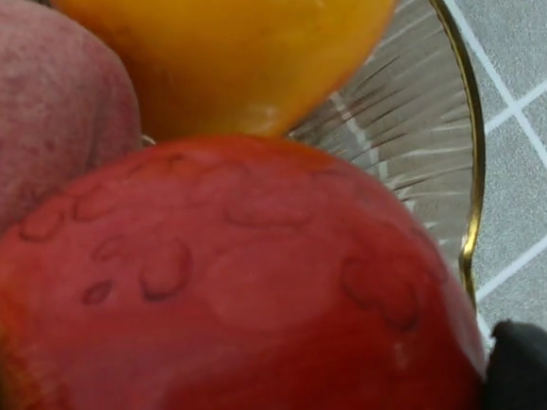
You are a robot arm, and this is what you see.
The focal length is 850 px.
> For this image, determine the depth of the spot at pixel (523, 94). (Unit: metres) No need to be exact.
0.27 m
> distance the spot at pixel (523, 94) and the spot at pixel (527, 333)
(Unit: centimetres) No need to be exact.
17 cm
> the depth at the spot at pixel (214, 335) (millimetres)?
94 mm
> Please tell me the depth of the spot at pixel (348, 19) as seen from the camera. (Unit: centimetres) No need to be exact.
17 cm
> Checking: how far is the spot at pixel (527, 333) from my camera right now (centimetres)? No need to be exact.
11 cm
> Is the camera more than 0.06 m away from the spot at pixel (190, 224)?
Yes
